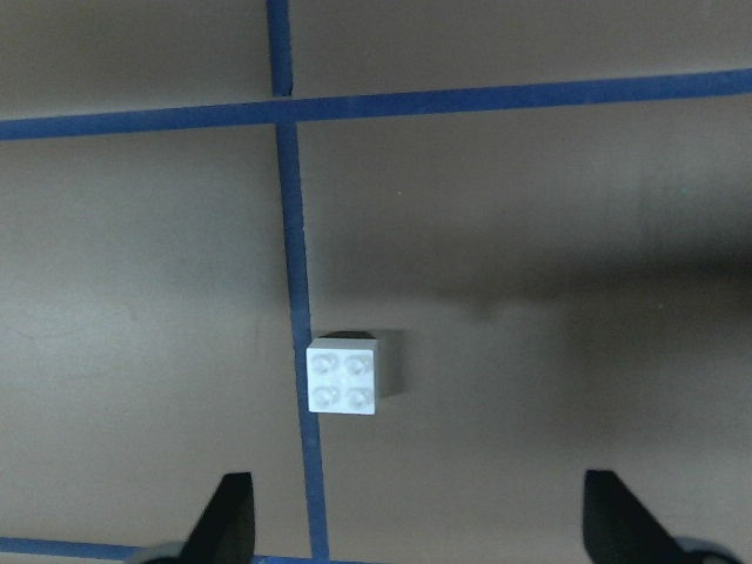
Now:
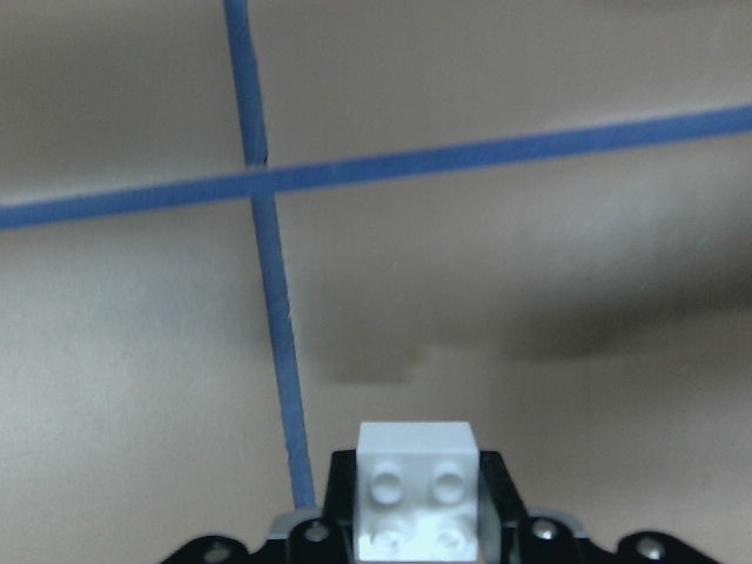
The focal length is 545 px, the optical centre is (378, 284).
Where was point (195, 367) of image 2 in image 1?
[216, 272]
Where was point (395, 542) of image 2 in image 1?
moved
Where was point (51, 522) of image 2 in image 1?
[82, 399]
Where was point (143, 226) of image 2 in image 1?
[180, 142]
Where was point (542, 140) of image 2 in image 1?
[538, 89]
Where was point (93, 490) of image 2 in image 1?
[120, 374]
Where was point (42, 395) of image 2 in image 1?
[83, 286]
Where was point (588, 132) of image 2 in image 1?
[580, 84]
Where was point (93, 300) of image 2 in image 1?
[132, 205]
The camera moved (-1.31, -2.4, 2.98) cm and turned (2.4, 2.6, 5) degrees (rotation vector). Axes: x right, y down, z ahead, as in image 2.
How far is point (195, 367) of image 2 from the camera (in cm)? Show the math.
Same point in image 1: (216, 272)
Lens distortion: small
With the camera's turn undone = (216, 272) rotated by (-2.4, -2.6, -5) degrees = (189, 310)
Shift in y = 310 - 367 = -57 px
Pixels from centre = 310 - 284 = 26 px
Depth = (focal length * move down - pixels from centre * move ahead) / shift = (545 * (-2.4) - 26 * 2.98) / (-57) = (-1308 - 77.48) / (-57) = -1385.48 / (-57) = 24.3 cm
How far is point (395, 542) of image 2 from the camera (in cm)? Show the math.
Same point in image 1: it moved, so can't triangulate
Depth by eye: about 10.9 cm
